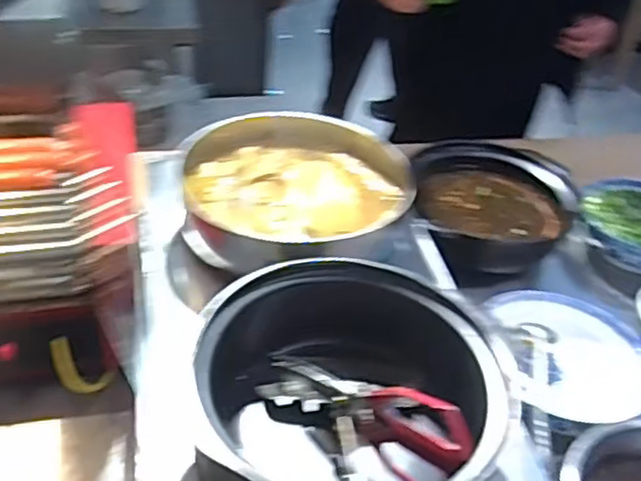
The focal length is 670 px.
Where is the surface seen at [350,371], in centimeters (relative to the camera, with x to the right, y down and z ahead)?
(3.1, 13.9, 71.2)

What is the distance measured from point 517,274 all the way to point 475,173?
212 millimetres

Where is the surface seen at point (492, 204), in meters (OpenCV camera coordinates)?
(0.273, -0.057, 1.079)

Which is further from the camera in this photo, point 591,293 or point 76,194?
point 591,293

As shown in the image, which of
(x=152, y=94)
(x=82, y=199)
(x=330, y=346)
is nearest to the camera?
(x=330, y=346)

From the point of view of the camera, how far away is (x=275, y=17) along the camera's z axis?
239.7 cm

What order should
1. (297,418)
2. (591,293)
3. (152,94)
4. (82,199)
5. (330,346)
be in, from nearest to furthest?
(297,418) → (330,346) → (82,199) → (591,293) → (152,94)

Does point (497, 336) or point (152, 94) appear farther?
point (152, 94)

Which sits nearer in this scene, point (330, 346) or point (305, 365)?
point (305, 365)

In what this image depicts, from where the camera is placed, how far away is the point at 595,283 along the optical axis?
1.064 m

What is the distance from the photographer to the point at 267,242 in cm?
79.4

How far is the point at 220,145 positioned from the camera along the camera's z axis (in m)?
0.882

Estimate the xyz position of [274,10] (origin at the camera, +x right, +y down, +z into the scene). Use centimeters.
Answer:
(-16.7, -81.9, 238.9)

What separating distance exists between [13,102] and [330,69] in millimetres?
1575

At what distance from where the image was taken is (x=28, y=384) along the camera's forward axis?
800 millimetres

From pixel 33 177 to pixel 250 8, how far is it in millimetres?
1668

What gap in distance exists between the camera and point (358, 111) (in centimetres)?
258.5

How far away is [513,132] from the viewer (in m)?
1.704

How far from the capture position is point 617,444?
72.9 centimetres

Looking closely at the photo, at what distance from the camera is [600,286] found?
3.471ft

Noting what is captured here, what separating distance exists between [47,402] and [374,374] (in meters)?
0.422

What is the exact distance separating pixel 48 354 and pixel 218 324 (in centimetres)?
30.1

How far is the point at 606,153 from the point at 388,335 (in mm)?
965
